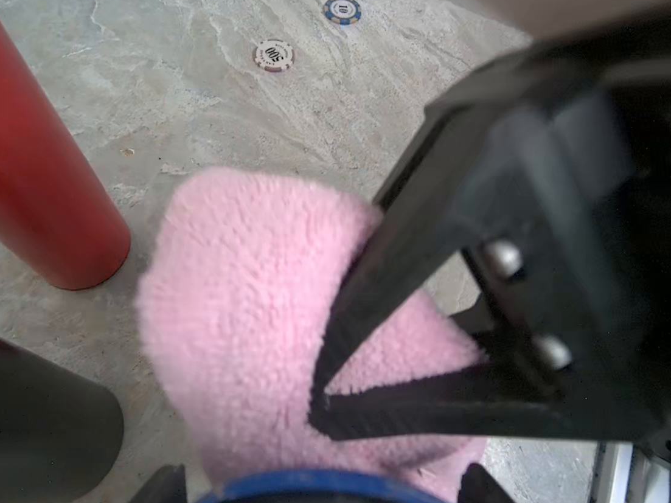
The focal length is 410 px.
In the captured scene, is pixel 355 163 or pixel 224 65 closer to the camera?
pixel 355 163

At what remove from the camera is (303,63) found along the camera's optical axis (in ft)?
1.291

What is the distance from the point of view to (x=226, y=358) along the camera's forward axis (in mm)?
87

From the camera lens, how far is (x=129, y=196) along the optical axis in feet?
1.025

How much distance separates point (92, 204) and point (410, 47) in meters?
0.334

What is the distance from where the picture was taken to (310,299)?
87 mm

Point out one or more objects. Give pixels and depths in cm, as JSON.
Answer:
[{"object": "cloth", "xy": [247, 308], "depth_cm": 8.6}]

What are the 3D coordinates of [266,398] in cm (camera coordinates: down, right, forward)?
(3.0, -1.5, 8.8)

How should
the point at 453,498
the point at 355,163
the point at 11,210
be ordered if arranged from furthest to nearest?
the point at 355,163, the point at 11,210, the point at 453,498

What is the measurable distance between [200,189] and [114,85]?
13.29 inches

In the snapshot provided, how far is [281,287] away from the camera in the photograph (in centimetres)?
8.6

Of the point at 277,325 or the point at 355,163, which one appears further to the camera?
the point at 355,163

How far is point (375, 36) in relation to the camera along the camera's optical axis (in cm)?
42.2

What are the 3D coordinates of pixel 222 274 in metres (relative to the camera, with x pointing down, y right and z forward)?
(0.005, -0.025, 0.087)

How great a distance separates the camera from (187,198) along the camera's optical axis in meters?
0.091

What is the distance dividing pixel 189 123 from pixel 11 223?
17.4 centimetres

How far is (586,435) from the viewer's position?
0.086 meters

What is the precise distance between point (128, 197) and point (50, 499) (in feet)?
0.630
